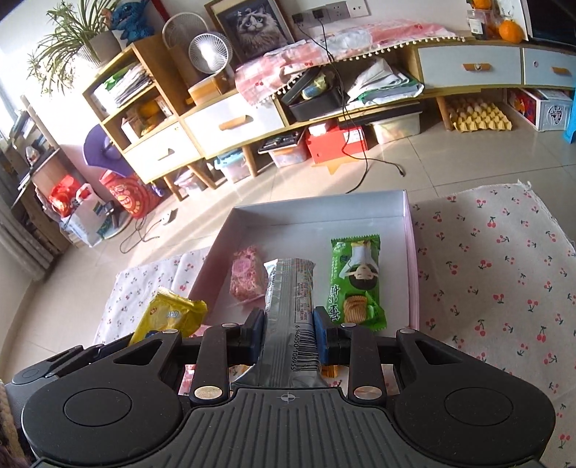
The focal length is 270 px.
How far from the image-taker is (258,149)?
1.070 m

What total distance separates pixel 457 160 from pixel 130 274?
1.039m

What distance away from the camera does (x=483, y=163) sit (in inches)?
29.65

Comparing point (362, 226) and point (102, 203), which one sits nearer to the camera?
point (362, 226)

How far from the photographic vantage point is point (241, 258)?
343mm

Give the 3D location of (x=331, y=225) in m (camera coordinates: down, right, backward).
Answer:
(-0.012, 0.059, -0.372)

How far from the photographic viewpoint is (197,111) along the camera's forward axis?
0.936 meters

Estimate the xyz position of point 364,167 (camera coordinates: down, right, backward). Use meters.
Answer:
(-0.248, 0.282, -0.960)

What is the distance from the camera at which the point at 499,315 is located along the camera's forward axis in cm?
20.5

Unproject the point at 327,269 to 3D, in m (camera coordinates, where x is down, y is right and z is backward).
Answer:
(0.043, 0.048, -0.328)

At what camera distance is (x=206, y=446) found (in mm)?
38

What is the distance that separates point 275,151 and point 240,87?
309 mm

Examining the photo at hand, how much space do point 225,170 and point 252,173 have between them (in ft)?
0.410

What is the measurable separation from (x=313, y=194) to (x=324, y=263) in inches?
25.72

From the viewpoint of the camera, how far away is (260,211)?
0.395 meters

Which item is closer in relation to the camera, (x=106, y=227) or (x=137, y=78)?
(x=137, y=78)

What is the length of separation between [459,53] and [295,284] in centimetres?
102.6

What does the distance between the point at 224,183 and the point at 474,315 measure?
120.9cm

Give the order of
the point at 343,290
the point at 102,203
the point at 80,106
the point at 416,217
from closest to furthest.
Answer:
1. the point at 343,290
2. the point at 416,217
3. the point at 80,106
4. the point at 102,203

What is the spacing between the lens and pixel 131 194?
1327mm

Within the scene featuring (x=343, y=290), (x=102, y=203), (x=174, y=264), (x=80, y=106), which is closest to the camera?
(x=343, y=290)

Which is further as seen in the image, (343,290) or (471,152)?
(471,152)

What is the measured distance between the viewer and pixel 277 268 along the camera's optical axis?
0.145m
